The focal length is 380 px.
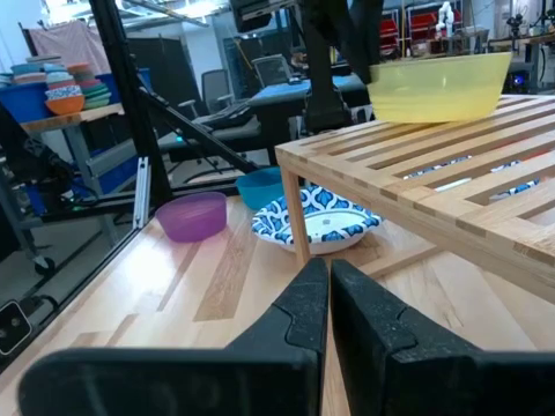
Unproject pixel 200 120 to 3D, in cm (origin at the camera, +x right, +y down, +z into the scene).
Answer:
(-26.3, -30.0, 129.5)

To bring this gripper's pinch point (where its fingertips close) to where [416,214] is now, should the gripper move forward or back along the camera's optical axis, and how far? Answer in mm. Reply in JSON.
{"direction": "forward", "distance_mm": 70}

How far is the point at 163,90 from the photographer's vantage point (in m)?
4.443

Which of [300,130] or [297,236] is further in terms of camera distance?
[300,130]

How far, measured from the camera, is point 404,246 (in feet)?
1.532

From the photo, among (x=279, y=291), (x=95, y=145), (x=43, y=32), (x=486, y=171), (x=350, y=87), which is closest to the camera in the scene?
(x=486, y=171)

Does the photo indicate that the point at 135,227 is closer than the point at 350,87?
Yes

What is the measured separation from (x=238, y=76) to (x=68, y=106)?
3.012 meters

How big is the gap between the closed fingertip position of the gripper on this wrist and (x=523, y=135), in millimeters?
225

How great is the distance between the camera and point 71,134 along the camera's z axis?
2308mm

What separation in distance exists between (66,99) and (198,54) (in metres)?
2.972

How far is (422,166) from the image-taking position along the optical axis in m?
0.226

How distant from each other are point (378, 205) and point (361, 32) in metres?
0.170

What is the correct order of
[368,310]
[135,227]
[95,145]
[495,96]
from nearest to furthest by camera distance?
[368,310] → [495,96] → [135,227] → [95,145]

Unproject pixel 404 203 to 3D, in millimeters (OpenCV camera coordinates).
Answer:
(64, -2, 186)

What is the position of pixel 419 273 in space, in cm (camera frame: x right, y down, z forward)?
(15.9, 7.3, 41.2)

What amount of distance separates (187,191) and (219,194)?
19.6cm

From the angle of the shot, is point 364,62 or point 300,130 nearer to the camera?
point 364,62

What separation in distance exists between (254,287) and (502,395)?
42.3cm

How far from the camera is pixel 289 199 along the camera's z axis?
33.9cm

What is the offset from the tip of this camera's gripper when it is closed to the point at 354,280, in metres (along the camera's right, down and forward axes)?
(0.003, -0.002, -0.022)

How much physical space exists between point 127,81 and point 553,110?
2.226 ft

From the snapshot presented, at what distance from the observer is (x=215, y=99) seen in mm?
4821

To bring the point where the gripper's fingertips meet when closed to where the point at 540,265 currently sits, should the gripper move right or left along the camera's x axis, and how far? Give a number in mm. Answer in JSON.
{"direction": "right", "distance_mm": 75}

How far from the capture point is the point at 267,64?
305.9 centimetres

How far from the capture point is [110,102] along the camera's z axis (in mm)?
2620

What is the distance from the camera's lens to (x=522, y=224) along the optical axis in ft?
0.455
